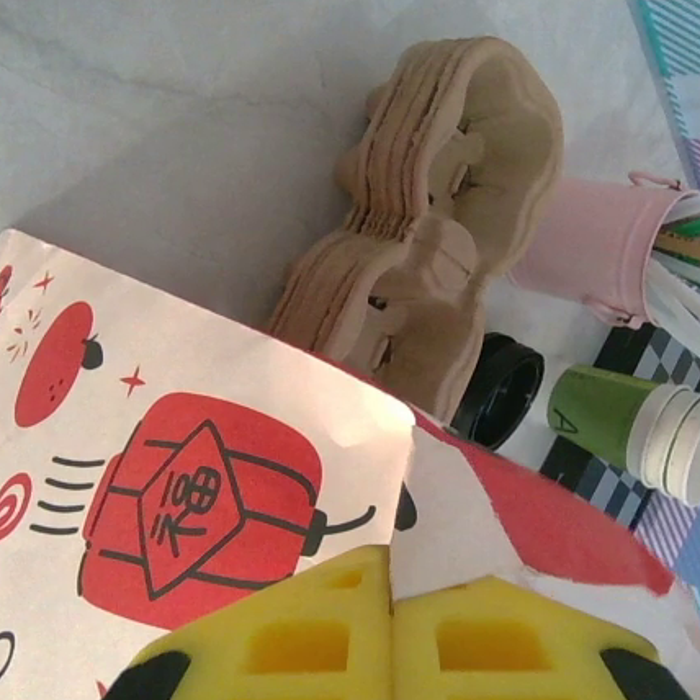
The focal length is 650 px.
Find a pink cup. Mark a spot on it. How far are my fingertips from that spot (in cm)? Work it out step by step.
Where the fingertips would meet: at (390, 580), depth ≈ 9.3 cm
Pink cup: at (587, 252), depth ≈ 43.3 cm
Forward = object depth - fingertip depth = 43.3 - 9.3 = 34.0 cm
Right of the fingertips ≈ 13.6 cm
Down from the fingertips ≈ -9.2 cm
Straight-line distance = √(forward² + right² + down²) = √(34.0² + 13.6² + (-9.2)²) = 37.8 cm
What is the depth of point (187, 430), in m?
0.132
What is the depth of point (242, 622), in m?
0.069
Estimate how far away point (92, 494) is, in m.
0.142
